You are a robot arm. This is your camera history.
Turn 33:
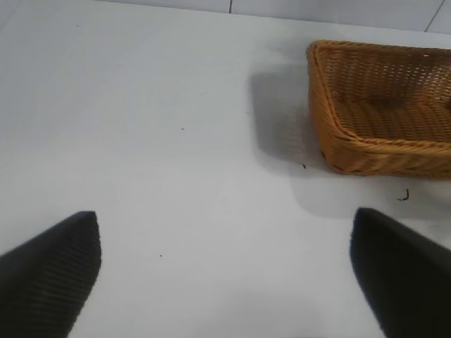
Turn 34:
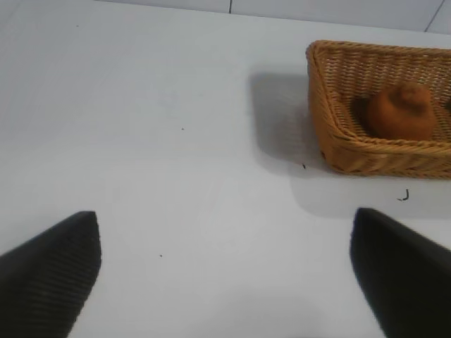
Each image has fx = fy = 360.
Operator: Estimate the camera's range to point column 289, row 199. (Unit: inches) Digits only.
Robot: 17.4
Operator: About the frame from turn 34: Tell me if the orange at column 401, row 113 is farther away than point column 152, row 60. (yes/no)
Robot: no
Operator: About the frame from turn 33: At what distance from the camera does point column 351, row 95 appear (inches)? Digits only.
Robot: 21.4
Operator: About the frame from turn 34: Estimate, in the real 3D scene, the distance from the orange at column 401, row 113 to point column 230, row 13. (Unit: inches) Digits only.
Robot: 14.6
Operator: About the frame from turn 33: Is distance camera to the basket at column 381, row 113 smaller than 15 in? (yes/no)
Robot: no
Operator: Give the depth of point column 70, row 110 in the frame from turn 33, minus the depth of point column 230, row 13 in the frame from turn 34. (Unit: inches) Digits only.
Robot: -7.6
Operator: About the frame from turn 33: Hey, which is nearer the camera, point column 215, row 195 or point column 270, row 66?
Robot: point column 215, row 195
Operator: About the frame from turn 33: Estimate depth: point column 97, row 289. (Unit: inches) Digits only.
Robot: 13.9
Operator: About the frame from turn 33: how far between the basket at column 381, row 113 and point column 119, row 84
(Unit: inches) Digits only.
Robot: 15.0
